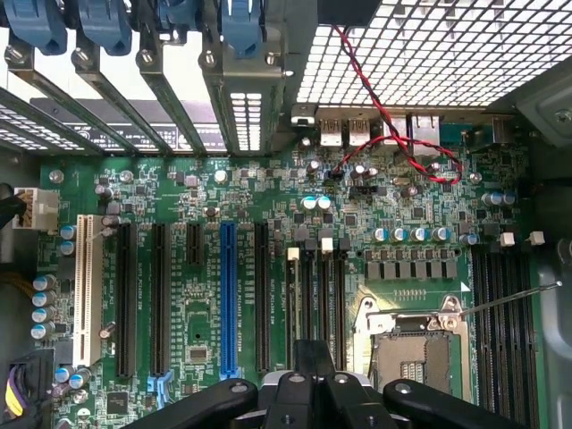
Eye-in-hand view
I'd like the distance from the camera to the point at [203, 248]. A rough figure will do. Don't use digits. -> two hundred seventeen millimetres
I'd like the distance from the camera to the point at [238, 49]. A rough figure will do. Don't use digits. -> one hundred eleven millimetres
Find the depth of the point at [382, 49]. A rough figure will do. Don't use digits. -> one hundred forty millimetres
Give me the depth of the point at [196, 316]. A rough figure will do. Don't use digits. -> two hundred seventeen millimetres
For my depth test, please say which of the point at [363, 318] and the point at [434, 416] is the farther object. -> the point at [363, 318]
